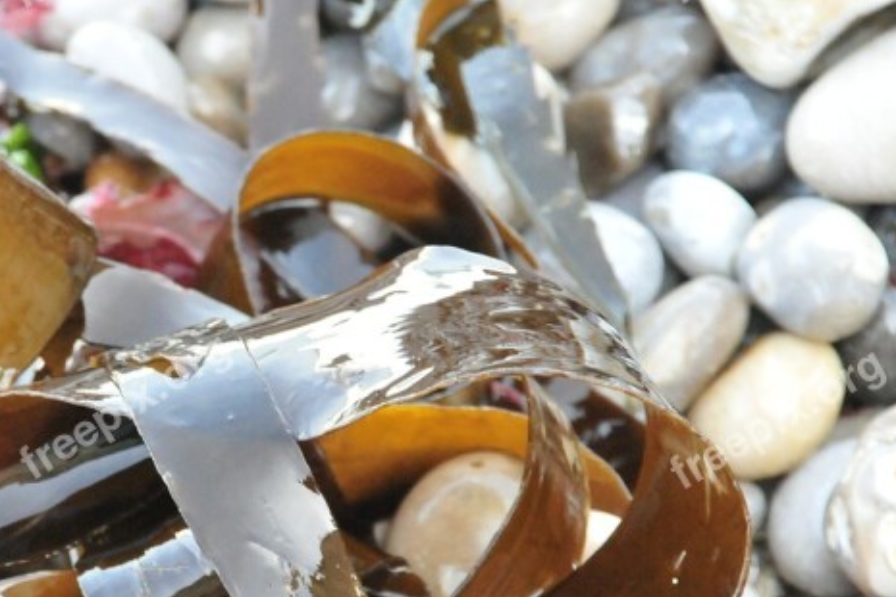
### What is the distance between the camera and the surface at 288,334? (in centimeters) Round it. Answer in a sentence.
Relative to the camera, the surface at 288,334 sits at a depth of 37 centimeters.

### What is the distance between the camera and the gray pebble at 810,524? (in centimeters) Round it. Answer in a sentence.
Relative to the camera, the gray pebble at 810,524 sits at a depth of 44 centimeters.

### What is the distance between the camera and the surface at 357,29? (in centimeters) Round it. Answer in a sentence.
Relative to the camera, the surface at 357,29 sits at a depth of 50 centimeters.

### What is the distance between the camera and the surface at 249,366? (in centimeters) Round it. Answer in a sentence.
Relative to the camera, the surface at 249,366 sits at a depth of 37 centimeters.

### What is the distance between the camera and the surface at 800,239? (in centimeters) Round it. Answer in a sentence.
Relative to the camera, the surface at 800,239 sits at a depth of 45 centimeters.

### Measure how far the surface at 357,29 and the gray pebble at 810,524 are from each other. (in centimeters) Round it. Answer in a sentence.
The surface at 357,29 and the gray pebble at 810,524 are 15 centimeters apart.

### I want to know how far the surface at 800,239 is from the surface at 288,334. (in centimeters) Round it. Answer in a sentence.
Between the surface at 800,239 and the surface at 288,334, the distance is 14 centimeters.

